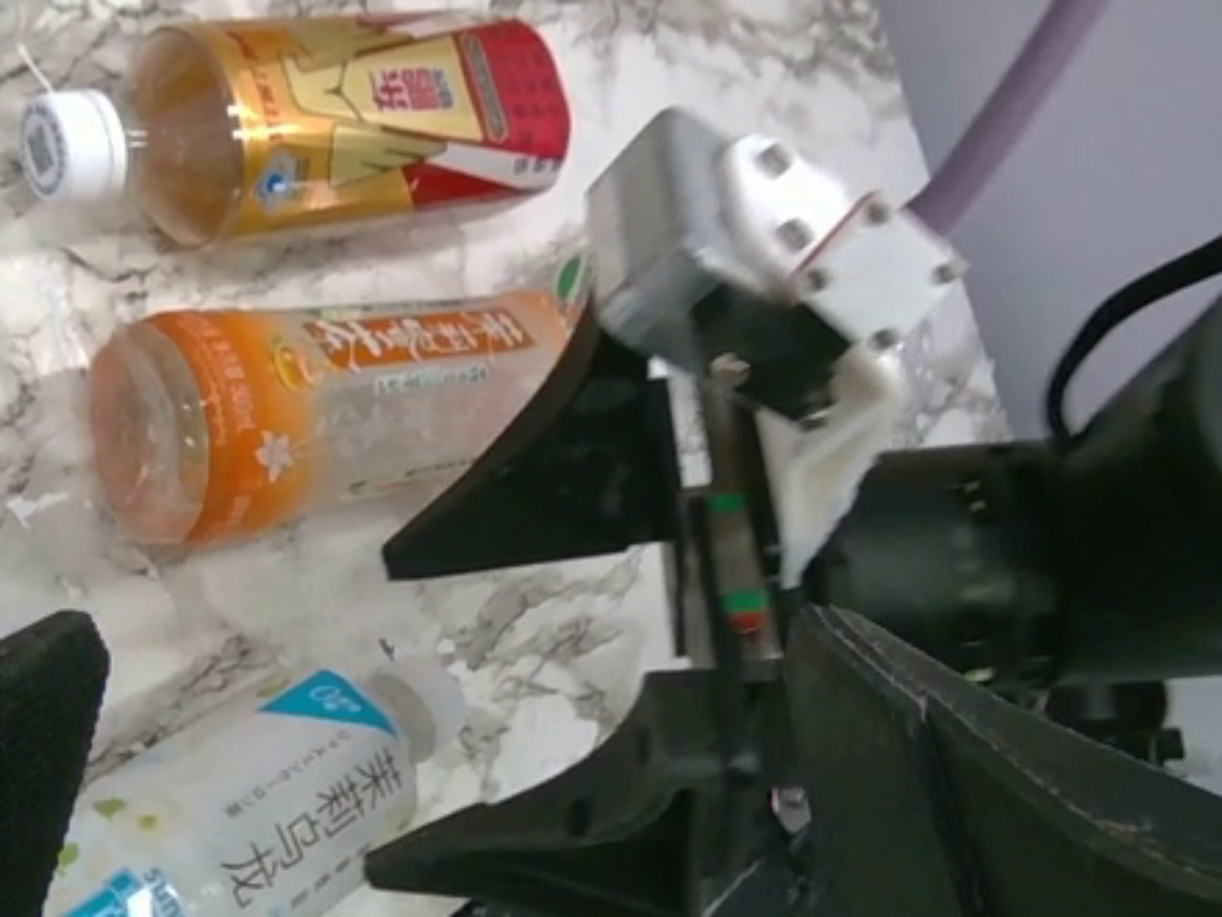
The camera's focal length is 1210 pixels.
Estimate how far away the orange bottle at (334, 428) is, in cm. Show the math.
Real size ≈ 5.6 cm
Opposite edges: (328, 309), (339, 500)
Apparent size = √((339 - 328)² + (500 - 309)²) = 191 px
Distance from the camera = focal length × real size / apparent size = 1210 × 5.6 / 191 = 35.5 cm
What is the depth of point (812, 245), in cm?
20.1
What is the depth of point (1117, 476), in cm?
21.6
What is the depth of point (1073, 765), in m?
0.094
